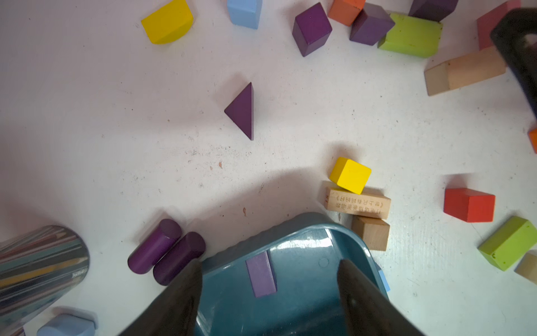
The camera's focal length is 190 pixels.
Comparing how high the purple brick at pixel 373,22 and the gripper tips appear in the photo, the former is higher.
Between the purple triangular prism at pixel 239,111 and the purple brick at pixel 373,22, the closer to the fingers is the purple triangular prism.
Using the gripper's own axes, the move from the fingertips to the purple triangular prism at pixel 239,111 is 3 cm to the left, 5 cm up and 14 cm forward.
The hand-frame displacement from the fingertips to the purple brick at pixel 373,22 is 10 cm to the right, 12 cm up and 16 cm forward.
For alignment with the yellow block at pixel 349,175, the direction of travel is right.
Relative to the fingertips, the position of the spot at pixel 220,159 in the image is higher.
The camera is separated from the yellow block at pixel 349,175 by 21 cm.
